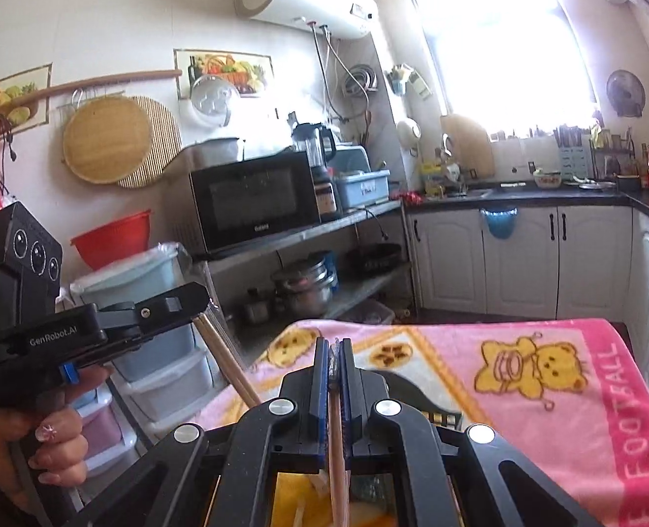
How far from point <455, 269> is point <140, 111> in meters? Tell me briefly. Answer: Approximately 1.70 m.
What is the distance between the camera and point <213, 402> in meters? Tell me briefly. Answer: Looks like 0.54 m.
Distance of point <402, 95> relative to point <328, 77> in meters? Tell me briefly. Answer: It's about 0.56 m.
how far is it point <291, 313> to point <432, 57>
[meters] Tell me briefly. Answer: Straight line: 2.05 m.
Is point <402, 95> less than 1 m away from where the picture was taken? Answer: No.
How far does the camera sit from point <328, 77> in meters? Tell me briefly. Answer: Point <328, 77> sits about 1.64 m away.
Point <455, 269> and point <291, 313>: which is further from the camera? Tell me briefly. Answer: point <455, 269>
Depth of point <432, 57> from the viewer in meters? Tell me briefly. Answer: Somewhere near 1.76 m.
